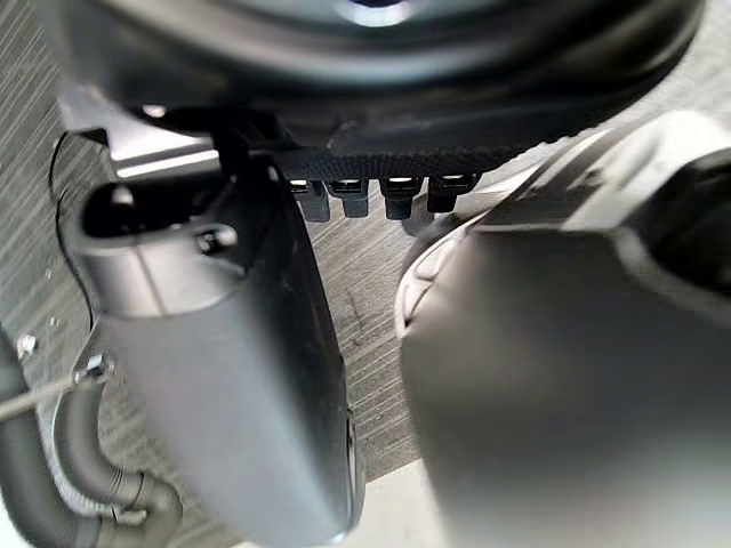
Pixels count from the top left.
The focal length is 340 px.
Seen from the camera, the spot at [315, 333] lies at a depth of 70 mm.
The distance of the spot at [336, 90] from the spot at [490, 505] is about 97 mm.
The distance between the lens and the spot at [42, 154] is 726 mm.
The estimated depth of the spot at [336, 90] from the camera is 48 mm.
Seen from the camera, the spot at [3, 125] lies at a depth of 728 mm.
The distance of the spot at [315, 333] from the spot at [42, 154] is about 992 mm.
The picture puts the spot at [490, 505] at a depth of 86 mm.
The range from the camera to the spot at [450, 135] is 59 mm.
